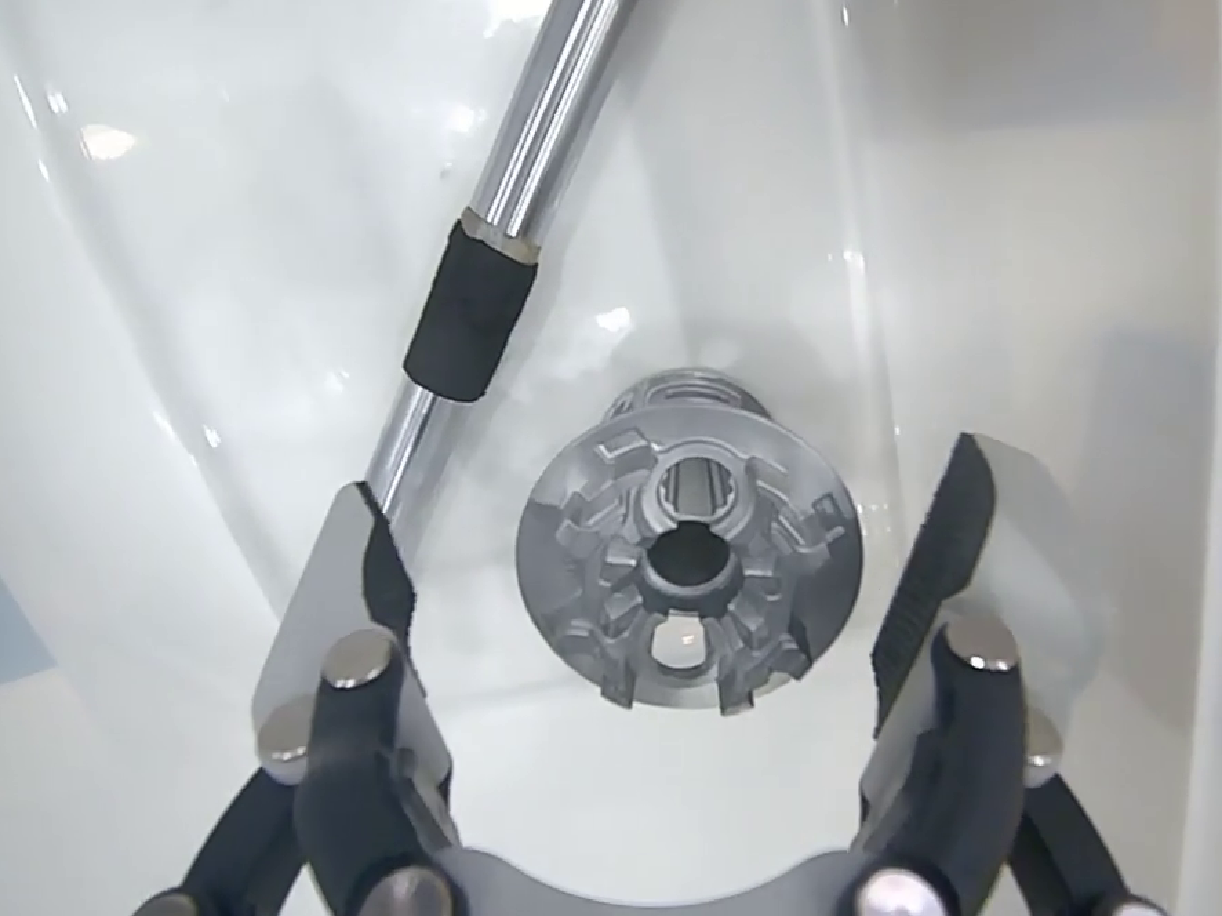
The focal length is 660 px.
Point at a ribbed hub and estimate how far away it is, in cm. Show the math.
Pixel: (686, 575)
Edge pixels: (566, 448), (812, 663)
Apparent span = sqrt((812 - 566)^2 + (663 - 448)^2) = 327 px
Actual span ≈ 5.7 cm
Depth = focal length * actual span / apparent span = 660 * 5.7 / 327 = 11.5 cm
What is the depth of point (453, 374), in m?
0.15
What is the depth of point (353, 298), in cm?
15.6
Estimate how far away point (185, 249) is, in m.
0.15
